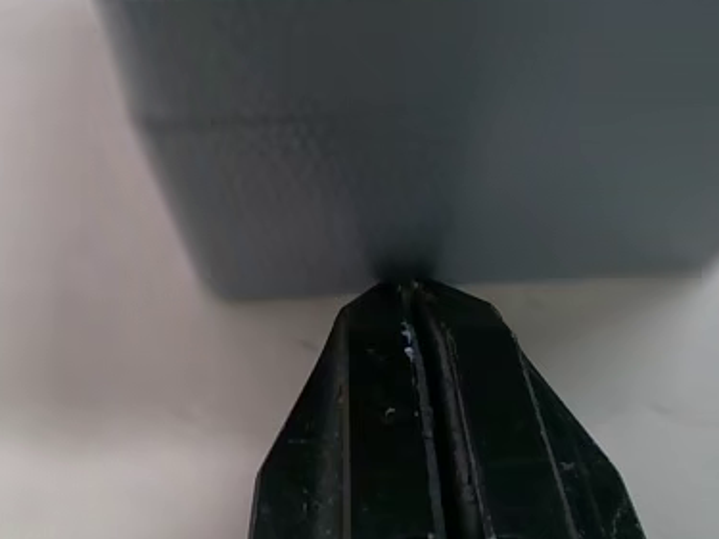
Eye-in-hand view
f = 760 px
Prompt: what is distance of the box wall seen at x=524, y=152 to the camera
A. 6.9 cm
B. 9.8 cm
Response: A

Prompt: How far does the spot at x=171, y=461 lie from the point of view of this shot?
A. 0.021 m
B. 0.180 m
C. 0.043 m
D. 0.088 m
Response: D

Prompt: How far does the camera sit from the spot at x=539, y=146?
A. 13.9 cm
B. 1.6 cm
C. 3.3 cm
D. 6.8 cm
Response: D

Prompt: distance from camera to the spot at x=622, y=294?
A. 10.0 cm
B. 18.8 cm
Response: A

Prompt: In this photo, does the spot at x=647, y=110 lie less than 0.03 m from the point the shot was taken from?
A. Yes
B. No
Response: B

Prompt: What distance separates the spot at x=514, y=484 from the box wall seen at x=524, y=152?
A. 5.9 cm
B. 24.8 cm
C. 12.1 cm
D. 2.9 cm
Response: D

